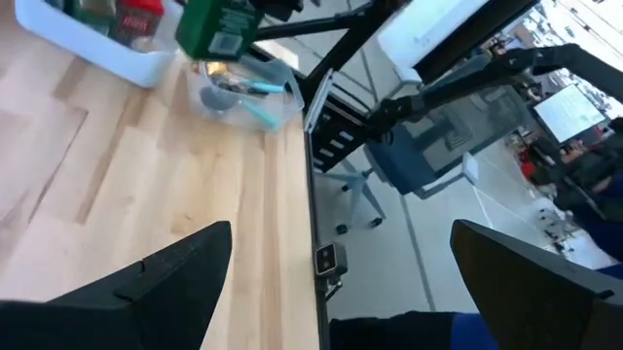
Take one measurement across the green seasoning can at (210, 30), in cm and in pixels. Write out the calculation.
Physical span ~ 6.7 cm
Opposite edges: (177, 30), (257, 30)
Span in the image = 257 - 177 = 80 px
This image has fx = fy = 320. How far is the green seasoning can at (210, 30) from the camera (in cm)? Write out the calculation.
Distance from the camera = focal length * physical span / span in the image = 320 * 6.7 / 80 = 26.8 cm
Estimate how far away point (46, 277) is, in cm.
29.6
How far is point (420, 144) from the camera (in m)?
2.035
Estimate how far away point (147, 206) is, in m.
0.393
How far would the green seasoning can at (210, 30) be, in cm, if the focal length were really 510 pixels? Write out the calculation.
Distance from the camera = focal length * physical span / span in the image = 510 * 6.7 / 80 = 42.7 cm
